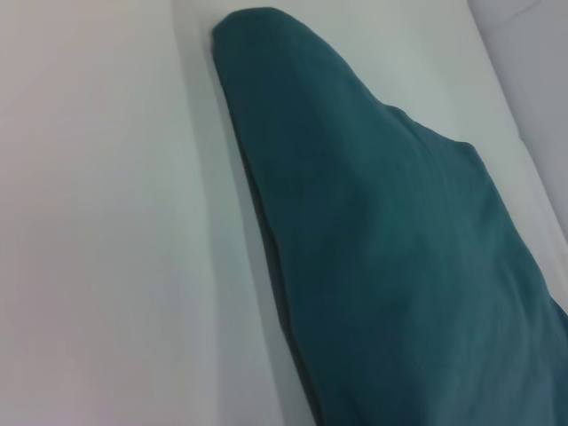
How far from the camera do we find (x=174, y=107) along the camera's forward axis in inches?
8.27

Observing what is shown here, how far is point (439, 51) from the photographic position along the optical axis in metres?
0.614

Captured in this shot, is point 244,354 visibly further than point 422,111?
No

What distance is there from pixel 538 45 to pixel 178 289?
0.840m

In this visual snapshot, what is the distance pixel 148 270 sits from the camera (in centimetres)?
16.9

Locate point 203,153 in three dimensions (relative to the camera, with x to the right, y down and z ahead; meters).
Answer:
(-0.029, -0.025, 0.213)

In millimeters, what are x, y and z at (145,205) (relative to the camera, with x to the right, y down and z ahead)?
(-43, -4, 179)

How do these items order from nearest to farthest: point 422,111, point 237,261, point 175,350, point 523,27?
1. point 175,350
2. point 237,261
3. point 422,111
4. point 523,27

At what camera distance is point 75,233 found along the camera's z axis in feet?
0.507

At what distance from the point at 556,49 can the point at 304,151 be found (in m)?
0.754

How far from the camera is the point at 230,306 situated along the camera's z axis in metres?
0.190

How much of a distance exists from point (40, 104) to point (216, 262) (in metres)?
0.076

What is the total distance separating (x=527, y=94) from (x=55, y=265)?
84.6 centimetres

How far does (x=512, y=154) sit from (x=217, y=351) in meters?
0.641

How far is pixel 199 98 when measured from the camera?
0.226 meters

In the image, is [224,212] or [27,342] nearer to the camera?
[27,342]

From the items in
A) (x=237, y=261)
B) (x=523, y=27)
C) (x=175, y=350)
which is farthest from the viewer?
(x=523, y=27)

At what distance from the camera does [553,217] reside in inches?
30.11

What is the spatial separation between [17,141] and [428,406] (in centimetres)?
16.2

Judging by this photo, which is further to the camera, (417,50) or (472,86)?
(472,86)

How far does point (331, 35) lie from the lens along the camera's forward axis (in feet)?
1.228

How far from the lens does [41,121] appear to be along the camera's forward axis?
0.526ft

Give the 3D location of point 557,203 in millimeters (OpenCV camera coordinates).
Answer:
(405, -19, 791)
